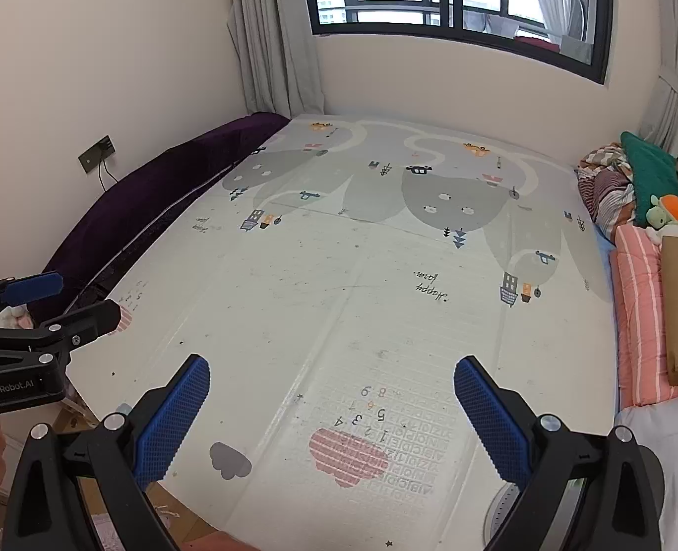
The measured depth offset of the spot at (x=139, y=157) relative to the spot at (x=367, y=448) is 22.4 inches.
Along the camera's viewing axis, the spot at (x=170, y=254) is 37.1 inches out.
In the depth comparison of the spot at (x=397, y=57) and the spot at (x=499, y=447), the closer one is the spot at (x=499, y=447).
